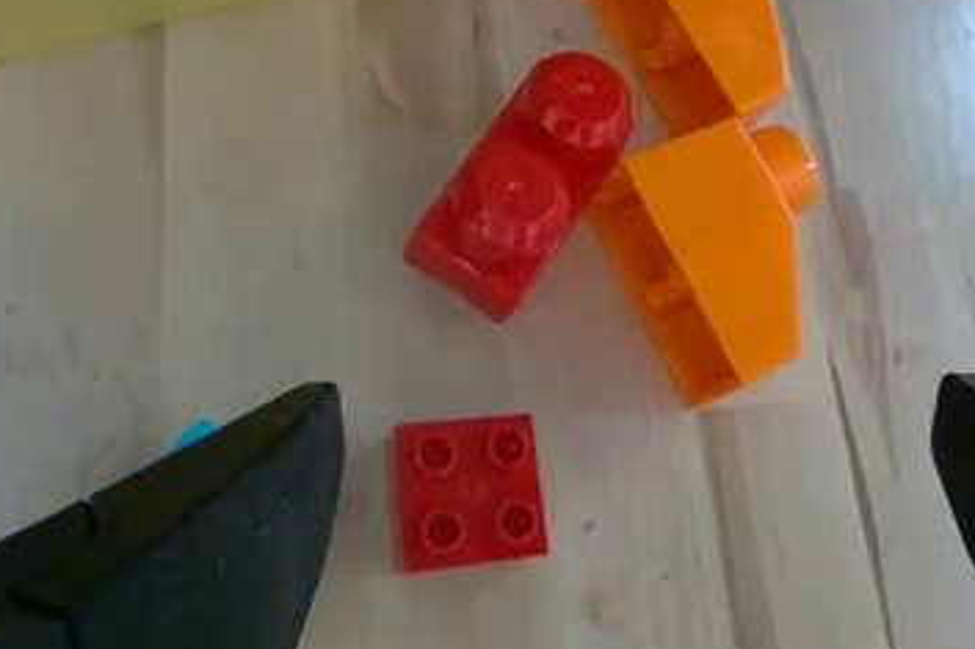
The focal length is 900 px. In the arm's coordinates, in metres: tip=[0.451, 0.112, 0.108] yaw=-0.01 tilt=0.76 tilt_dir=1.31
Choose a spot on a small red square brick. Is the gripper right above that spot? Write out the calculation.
Small red square brick: at (470, 487)
Where the gripper would land: (522, 518)
Offset right in the image ≈ -0.012 m
Offset up in the image ≈ 0.007 m
Image right, in the arm's axes = (cos(yaw), sin(yaw)) = (cos(-0.01), sin(-0.01)) = (1.000, -0.010)
Image up, in the arm's axes = (-sin(yaw), cos(yaw)) = (0.010, 1.000)
Move = offset right × image right + offset up × image up = -0.012 × (1.000, -0.010) + 0.007 × (0.010, 1.000) = (-0.012, 0.007) m
New position = tip + move = (0.451, 0.112) + (-0.012, 0.007) = (0.439, 0.119) m
Distance to move = √((-0.012)² + 0.007²) = 0.014 m
Lined up (within 0.02 m)? 0.014 < 0.02, so yes
